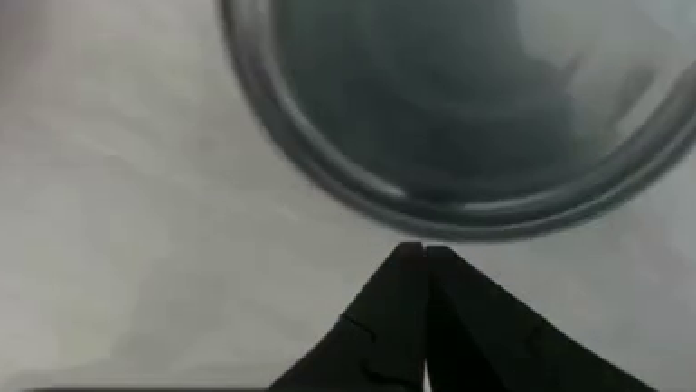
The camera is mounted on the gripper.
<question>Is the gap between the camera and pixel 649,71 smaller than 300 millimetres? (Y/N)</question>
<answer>Y</answer>
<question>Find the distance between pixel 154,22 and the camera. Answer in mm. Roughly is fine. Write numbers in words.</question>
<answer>one hundred twenty-nine millimetres</answer>
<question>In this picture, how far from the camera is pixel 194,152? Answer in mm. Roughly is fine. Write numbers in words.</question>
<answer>one hundred forty-one millimetres</answer>
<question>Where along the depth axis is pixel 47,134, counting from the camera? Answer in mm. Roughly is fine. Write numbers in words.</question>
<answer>one hundred forty-two millimetres</answer>
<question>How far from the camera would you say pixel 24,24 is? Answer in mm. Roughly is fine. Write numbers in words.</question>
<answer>one hundred thirty-two millimetres</answer>
